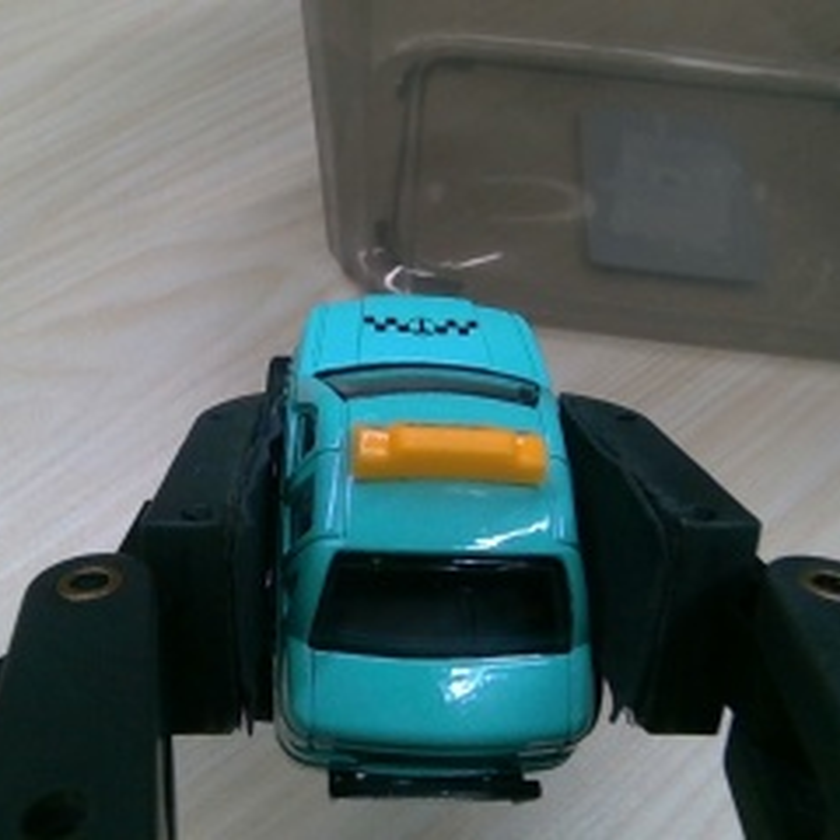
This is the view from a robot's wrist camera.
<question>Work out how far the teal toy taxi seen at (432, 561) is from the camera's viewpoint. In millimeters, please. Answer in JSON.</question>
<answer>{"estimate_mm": 80}</answer>
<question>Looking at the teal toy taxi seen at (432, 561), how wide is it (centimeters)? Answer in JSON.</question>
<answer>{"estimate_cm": 3.2}</answer>
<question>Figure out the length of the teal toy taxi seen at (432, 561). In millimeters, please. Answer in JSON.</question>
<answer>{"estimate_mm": 61}</answer>
